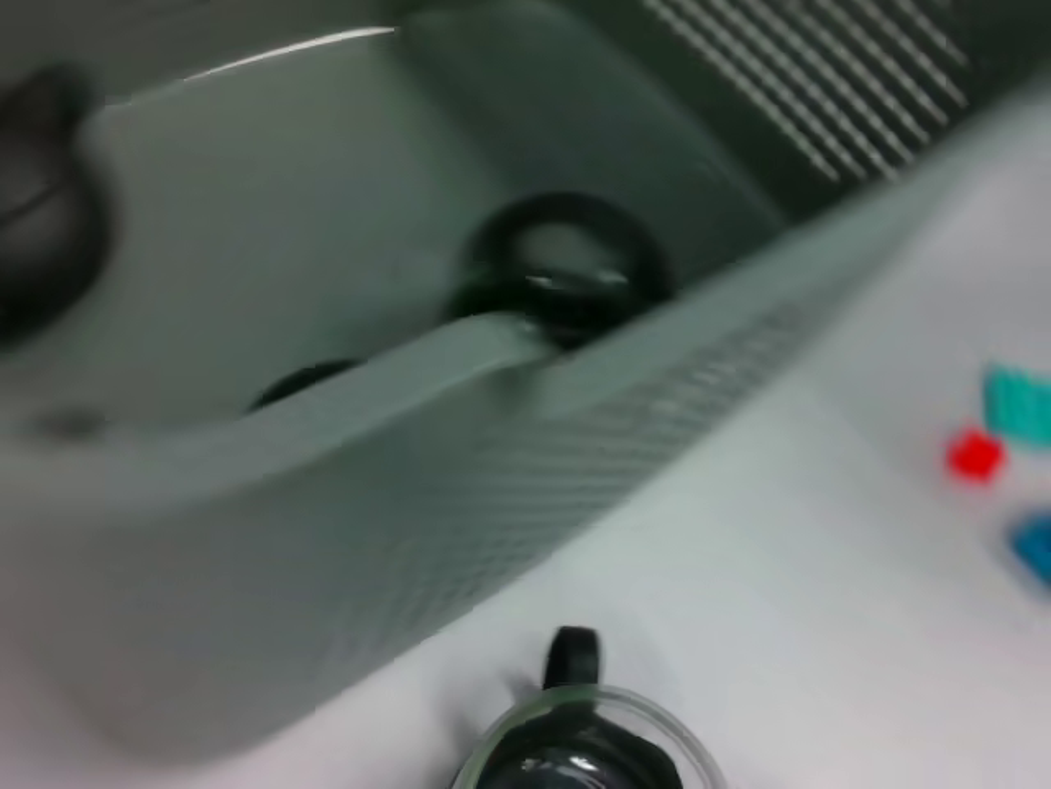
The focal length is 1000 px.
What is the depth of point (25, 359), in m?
0.345
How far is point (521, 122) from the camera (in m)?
0.448
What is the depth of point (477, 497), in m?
0.217
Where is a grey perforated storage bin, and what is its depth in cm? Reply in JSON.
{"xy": [403, 497], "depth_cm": 18.4}
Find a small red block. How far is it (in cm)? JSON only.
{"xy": [976, 456], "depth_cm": 40.4}
